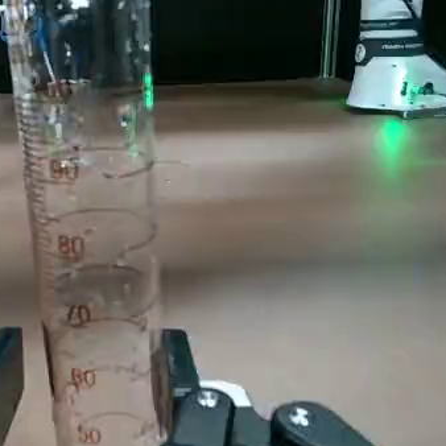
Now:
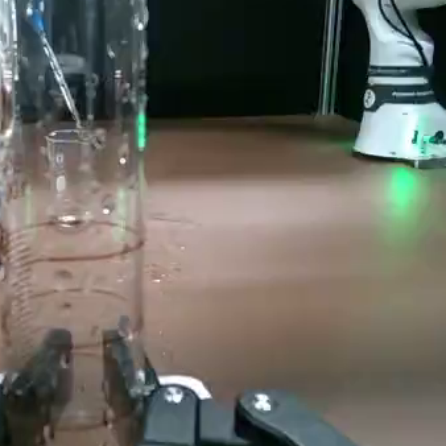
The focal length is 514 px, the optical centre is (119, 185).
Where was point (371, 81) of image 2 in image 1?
[362, 35]
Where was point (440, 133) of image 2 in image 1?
[429, 85]
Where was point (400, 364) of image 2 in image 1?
[351, 257]
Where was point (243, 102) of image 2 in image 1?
[245, 68]
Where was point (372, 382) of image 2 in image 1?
[323, 269]
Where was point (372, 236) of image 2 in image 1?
[349, 170]
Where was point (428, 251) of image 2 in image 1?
[398, 179]
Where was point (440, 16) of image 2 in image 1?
out of view
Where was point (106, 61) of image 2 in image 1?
moved
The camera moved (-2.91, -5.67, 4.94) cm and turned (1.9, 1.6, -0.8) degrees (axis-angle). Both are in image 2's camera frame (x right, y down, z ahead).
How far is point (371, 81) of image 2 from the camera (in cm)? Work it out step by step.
In image 1: (362, 35)
Lens distortion: small
With the camera's turn undone = (362, 35) rotated by (-1.9, -1.6, 0.8) degrees = (345, 58)
Disparity in x = 345 - 371 = -26 px
Pixels from centre = 345 - 119 = 226 px
Depth = (focal length × move right - pixels from centre × move ahead) / disparity = (514 × (-2.91) - 226 × 4.94) / (-26) = (-1495.74 - 1116.44) / (-26) = -2612.18 / (-26) = 100.5 cm
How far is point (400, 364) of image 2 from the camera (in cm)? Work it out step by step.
In image 1: (351, 257)
Lens distortion: small
With the camera's turn undone = (351, 257) rotated by (-1.9, -1.6, 0.8) degrees = (334, 277)
Disparity in y = 277 - 364 = -87 px
Pixels from centre = 277 - 185 = 92 px
Depth = (focal length × move down - pixels from centre × move ahead) / disparity = (514 × (-5.67) - 92 × 4.94) / (-87) = (-2914.38 - 454.48) / (-87) = -3368.86 / (-87) = 38.7 cm
